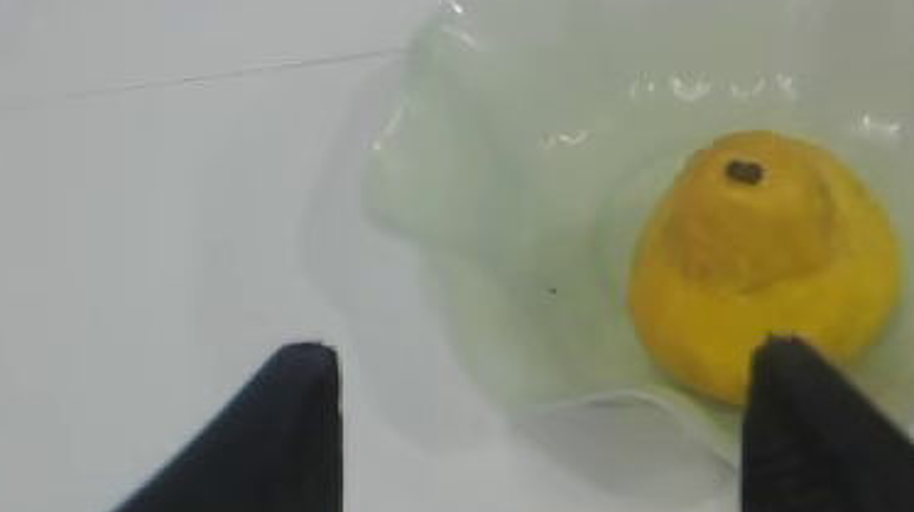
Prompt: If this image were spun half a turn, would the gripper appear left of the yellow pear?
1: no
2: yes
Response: 1

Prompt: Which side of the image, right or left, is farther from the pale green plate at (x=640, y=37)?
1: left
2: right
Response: 1

